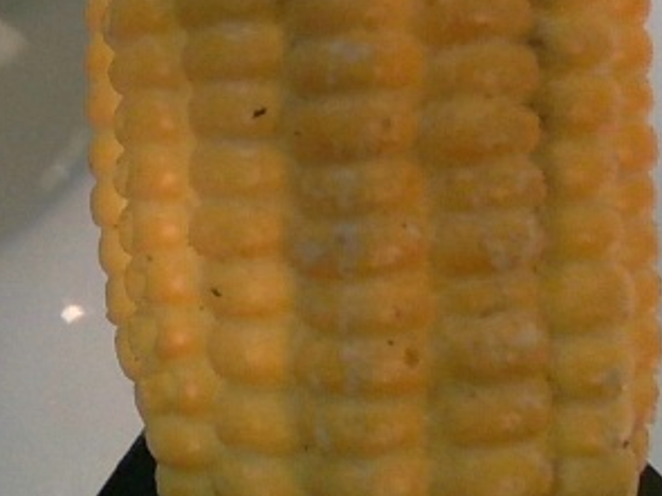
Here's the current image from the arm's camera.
quick q: the point at <624, 351> under 3 centimeters from the cam?
A. Yes
B. No
-> B
Can you tell me which is farther away, the point at <3, 342> or the point at <562, 301>?
A. the point at <562, 301>
B. the point at <3, 342>
-> B
Find the depth of the point at <158, 225>.
A. 23.5 centimeters
B. 44.0 centimeters
C. 6.7 centimeters
D. 12.5 centimeters
-> C
From this vantage point, how far off is the point at <99, 207>?
A. 4.2 centimeters
B. 7.2 centimeters
C. 2.4 centimeters
-> B
the depth at the point at <523, 162>?
A. 10.3 centimeters
B. 6.3 centimeters
-> B
Checking: how far is the point at <135, 324> from my camera right now?
A. 3.6 centimeters
B. 1.9 centimeters
C. 6.8 centimeters
D. 1.0 centimeters
-> C
how far is the point at <99, 207> from the point at <3, 342> in real life
A. 16.2 centimeters
B. 46.1 centimeters
C. 23.0 centimeters
D. 32.6 centimeters
-> C
